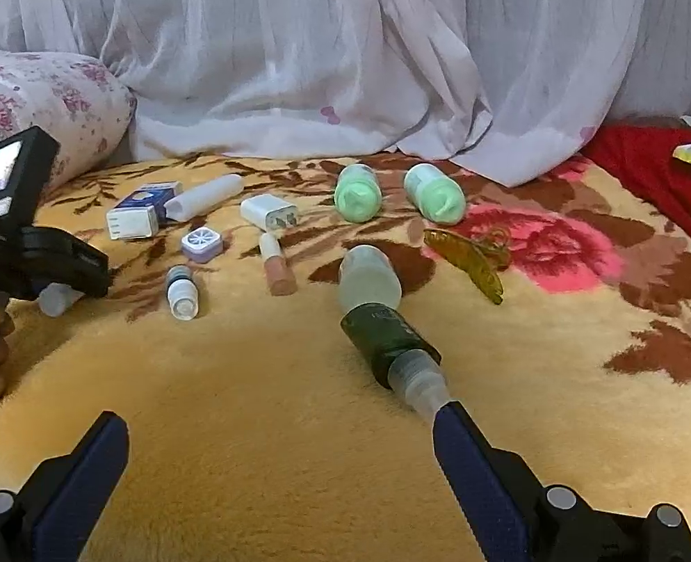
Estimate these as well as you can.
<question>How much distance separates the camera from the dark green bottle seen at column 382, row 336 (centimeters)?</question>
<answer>19.9 cm</answer>
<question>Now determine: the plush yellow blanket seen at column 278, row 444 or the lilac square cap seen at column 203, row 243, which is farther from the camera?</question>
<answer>The lilac square cap</answer>
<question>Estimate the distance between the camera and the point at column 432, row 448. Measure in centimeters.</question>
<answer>15.8 cm</answer>
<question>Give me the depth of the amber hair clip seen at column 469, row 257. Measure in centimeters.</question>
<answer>33.9 cm</answer>
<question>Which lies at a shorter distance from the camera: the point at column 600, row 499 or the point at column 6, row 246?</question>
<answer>The point at column 600, row 499</answer>
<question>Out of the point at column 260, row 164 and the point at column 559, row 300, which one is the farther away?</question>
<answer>The point at column 260, row 164</answer>
